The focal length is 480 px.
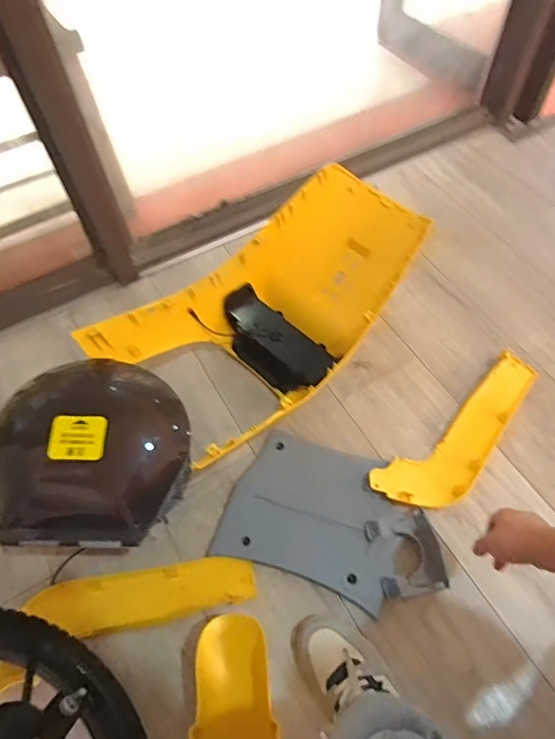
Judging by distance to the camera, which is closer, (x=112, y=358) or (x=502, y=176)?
(x=112, y=358)

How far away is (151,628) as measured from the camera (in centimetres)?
75.4

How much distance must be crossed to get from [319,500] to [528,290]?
0.722 m

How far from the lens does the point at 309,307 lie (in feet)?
3.355

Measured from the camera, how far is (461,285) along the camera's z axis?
3.726 ft

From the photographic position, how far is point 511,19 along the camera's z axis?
3.989 feet

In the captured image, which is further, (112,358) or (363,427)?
(363,427)

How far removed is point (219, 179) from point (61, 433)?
94.4cm

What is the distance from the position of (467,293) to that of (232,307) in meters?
0.550

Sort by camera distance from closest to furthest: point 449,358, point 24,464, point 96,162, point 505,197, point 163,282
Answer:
1. point 24,464
2. point 96,162
3. point 449,358
4. point 163,282
5. point 505,197

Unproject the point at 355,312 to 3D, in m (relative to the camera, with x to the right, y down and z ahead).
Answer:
(0.162, -0.118, 1.005)

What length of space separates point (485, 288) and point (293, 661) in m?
0.882

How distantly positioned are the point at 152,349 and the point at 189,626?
47.8cm

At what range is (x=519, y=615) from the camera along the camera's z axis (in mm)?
763

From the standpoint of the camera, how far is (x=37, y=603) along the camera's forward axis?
0.753 meters

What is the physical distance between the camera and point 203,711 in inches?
25.58

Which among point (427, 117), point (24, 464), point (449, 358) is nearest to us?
point (24, 464)

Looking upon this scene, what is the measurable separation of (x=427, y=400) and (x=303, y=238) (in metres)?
0.412

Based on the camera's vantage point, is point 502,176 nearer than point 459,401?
No

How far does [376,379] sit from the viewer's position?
3.244 feet

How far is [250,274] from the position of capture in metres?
0.999

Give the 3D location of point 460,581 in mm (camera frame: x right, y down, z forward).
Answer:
(297, 345, 785)

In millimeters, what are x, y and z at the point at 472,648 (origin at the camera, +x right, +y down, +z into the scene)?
(298, 428, 741)
